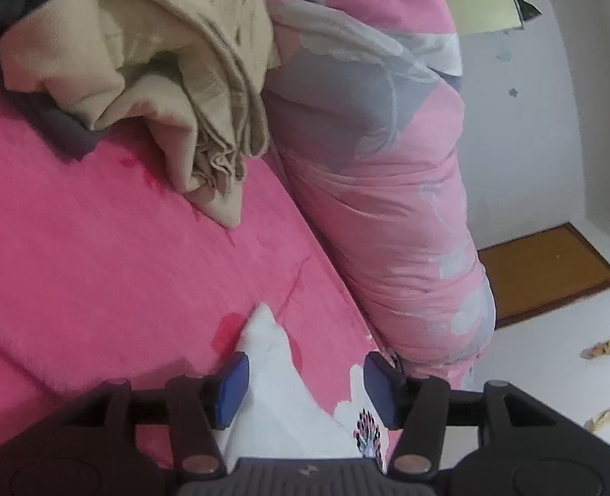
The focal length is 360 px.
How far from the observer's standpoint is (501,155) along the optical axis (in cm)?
225.3

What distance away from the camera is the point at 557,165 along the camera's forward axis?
2.190m

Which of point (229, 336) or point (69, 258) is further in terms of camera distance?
point (229, 336)

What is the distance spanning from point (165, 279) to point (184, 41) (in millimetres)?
107

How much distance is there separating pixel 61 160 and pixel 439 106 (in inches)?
13.19

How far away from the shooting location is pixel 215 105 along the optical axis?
0.157 metres

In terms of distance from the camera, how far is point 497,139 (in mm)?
2193

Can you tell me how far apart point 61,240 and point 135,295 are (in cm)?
4.0

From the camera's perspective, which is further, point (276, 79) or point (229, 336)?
point (276, 79)

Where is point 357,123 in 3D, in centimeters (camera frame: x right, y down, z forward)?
(4.8, -11.4, 31.1)

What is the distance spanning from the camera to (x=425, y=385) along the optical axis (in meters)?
0.095

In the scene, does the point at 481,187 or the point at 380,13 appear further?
the point at 481,187

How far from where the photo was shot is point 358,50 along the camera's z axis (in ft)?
0.896

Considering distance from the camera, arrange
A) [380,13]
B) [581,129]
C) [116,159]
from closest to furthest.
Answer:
[116,159]
[380,13]
[581,129]

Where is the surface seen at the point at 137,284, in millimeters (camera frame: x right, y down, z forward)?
(-69, 14, 135)

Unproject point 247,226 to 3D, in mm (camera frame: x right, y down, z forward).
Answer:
(-42, -16, 258)

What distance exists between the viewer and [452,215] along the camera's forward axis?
41.4cm

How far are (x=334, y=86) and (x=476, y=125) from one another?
2312 mm

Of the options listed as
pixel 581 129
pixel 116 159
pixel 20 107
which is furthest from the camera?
pixel 581 129

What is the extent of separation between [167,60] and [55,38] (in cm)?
6.9

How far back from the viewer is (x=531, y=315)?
6.193ft

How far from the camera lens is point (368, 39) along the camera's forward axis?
0.881 feet

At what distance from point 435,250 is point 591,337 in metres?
1.930
